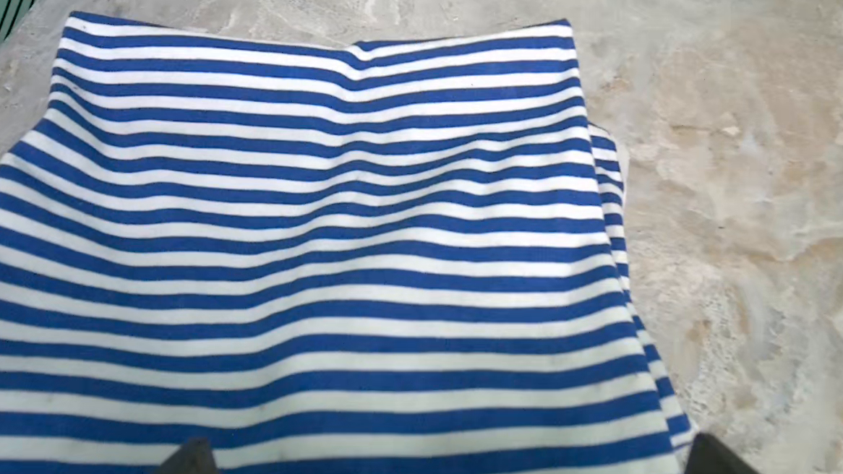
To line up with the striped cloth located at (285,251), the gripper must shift left.
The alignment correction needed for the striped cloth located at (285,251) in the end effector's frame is 63 millimeters to the left and 21 millimeters down.
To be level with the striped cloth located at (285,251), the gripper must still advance 94 millimeters.
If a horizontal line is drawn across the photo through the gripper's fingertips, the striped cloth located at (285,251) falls above it.
